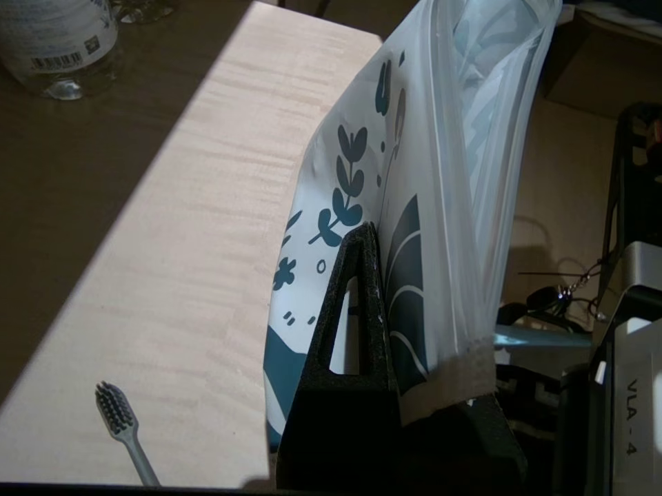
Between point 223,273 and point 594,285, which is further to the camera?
point 594,285

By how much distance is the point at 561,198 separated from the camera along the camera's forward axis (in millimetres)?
1287

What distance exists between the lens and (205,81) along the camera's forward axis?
306mm

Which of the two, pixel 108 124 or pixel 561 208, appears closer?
pixel 108 124

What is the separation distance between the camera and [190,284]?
0.774 ft

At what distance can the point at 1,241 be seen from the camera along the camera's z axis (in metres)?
0.24

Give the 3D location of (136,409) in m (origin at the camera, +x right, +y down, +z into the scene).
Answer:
(-0.088, 0.074, 0.204)

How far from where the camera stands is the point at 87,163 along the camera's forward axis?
26.5 centimetres

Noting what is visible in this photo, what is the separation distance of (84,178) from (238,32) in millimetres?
157

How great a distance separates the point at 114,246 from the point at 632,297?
44.7 cm

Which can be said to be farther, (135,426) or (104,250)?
(104,250)

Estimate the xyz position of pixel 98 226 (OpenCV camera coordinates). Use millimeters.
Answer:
(-127, -12, 246)

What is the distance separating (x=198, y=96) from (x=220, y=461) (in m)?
0.22

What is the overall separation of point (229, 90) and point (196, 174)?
0.07 metres

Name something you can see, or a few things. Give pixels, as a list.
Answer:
- bag [448, 173]

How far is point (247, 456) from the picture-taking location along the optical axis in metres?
0.20

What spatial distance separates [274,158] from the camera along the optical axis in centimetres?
28.1

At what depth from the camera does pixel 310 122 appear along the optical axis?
0.974 feet
